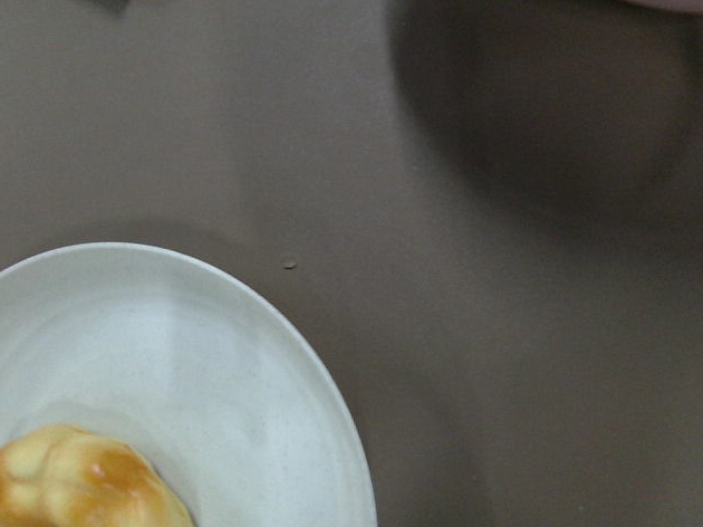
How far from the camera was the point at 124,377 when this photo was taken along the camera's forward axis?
0.711ft

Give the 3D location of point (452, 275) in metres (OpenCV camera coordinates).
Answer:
(0.039, 0.004, 0.197)

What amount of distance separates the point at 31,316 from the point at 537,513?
0.704 feet

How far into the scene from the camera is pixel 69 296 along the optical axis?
0.699 feet

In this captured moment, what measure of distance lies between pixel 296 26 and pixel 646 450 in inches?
8.25

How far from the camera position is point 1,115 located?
0.237 metres

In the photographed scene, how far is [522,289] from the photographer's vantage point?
19.2 centimetres

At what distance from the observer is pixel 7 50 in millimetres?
237

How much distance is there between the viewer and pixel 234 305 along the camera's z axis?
19.9 centimetres

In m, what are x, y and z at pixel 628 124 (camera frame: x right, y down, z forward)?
(0.101, -0.051, 0.187)

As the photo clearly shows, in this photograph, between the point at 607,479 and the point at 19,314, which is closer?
the point at 607,479

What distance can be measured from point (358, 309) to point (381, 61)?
99 millimetres

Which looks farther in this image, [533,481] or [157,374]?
[157,374]

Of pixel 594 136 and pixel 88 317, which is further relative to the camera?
pixel 88 317

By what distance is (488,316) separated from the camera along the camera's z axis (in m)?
0.194

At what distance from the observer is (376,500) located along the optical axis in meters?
0.200

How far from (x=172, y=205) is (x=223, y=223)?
2.5 centimetres

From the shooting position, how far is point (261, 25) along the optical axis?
0.215m

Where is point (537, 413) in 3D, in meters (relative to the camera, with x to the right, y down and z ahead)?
(0.068, 0.055, 0.190)

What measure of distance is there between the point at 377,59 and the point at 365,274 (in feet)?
0.280

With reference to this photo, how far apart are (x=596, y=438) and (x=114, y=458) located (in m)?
0.180
